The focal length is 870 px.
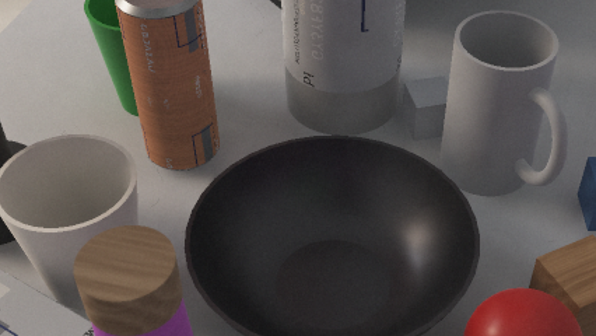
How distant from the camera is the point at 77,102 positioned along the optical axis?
0.687 meters

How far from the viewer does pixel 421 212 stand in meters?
0.556

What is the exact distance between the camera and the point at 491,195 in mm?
600

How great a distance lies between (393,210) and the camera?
56.8 cm

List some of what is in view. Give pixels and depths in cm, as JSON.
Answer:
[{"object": "can", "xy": [169, 67], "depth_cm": 56.2}, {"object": "mug", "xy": [501, 104], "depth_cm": 54.5}]

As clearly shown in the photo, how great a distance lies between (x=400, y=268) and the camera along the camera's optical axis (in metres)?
0.549

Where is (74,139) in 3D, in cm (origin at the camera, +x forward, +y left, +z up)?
(53.0, 13.2, 1.7)

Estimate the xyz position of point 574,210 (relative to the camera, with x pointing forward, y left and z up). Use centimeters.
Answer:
(58.9, -19.2, -2.9)

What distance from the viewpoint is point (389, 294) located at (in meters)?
0.535

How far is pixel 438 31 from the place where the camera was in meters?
0.748

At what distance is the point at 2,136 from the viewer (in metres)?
0.559
